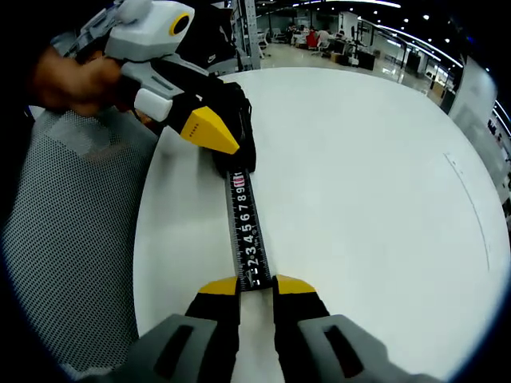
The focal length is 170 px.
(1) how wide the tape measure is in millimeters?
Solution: 24 mm
